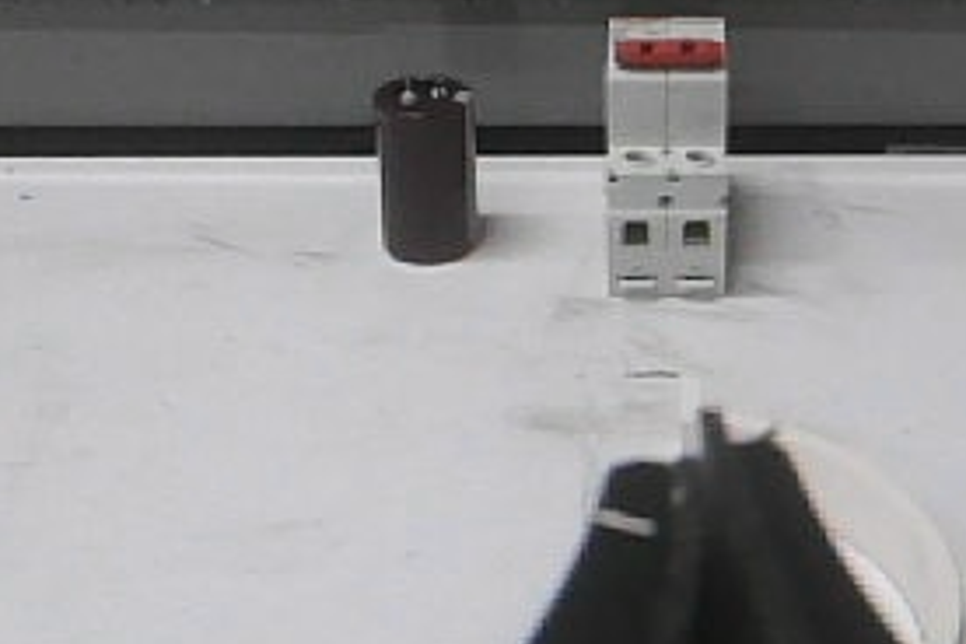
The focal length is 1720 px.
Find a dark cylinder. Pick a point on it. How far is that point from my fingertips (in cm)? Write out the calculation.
Where the fingertips would meet: pixel (720, 586), depth: about 11.7 cm
Dark cylinder: pixel (421, 169), depth: about 51.5 cm
Ahead = object depth - fingertip depth = 51.5 - 11.7 = 39.8 cm
Right of the fingertips: about -7.9 cm
Down from the fingertips: about -1.5 cm
Distance = sqrt(ahead^2 + right^2 + down^2) = sqrt(39.8^2 + (-7.9)^2 + (-1.5)^2) = 40.6 cm
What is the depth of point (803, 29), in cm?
58.4
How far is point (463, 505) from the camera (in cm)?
42.3
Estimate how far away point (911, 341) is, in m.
0.49
